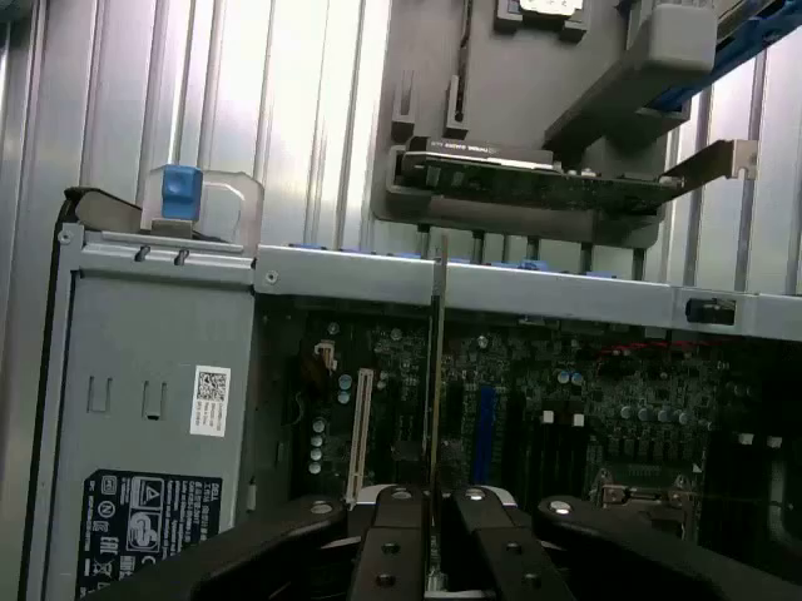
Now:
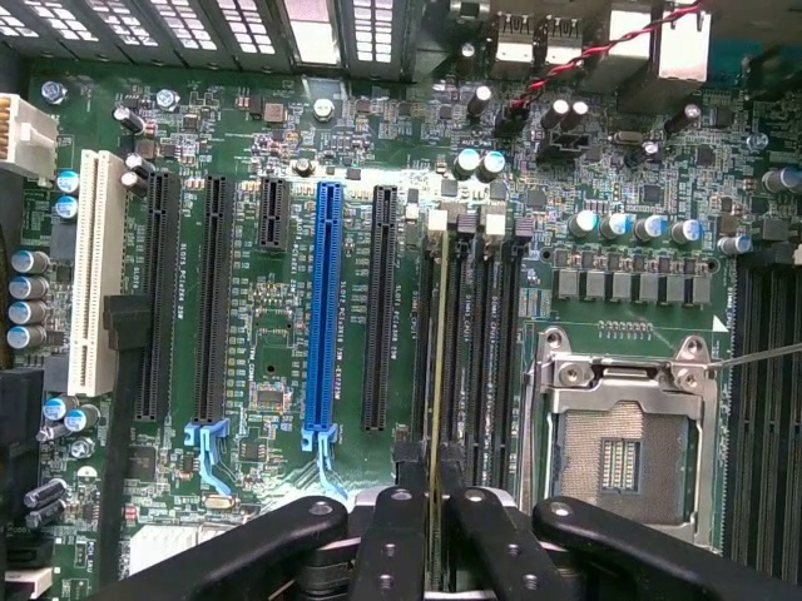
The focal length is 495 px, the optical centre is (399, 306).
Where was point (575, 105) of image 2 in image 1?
[624, 352]
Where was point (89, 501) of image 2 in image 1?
hidden
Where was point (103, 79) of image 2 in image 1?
[360, 321]
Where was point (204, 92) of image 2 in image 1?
[416, 329]
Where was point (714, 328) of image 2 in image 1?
[694, 470]
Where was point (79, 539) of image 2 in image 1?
hidden
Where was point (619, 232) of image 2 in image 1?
[643, 419]
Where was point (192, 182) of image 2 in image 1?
[408, 381]
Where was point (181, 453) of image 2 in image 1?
hidden
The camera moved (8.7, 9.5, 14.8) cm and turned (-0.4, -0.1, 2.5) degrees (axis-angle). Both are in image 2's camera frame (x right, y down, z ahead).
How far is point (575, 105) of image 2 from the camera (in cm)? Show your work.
Same point in image 1: (624, 352)
Lens distortion: small
With the camera's turn undone = (624, 352) rotated by (0.4, 0.1, -2.5) degrees = (627, 339)
Disparity in y = 339 - 105 = 234 px
Pixels from centre = 339 - 306 = 33 px
Depth = (focal length * move down - pixels from centre * move ahead) / disparity = (495 * 9.5 - 33 * 14.8) / 234 = (4702.5 - 488.4) / 234 = 4214.1 / 234 = 18.0 cm
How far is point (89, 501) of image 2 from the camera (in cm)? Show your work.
Same point in image 1: hidden, so can't triangulate
Estimated depth: about 18.4 cm
